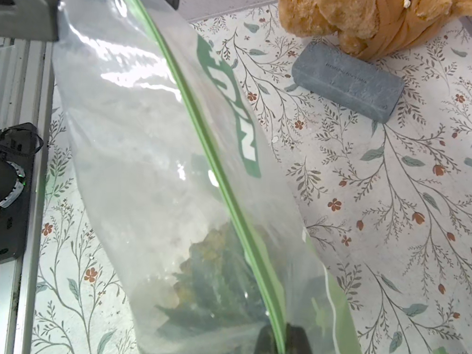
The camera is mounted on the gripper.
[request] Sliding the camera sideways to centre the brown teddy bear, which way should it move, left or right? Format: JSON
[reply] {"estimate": "right"}
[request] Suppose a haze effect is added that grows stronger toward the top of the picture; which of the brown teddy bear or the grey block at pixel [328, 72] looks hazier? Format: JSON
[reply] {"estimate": "the brown teddy bear"}
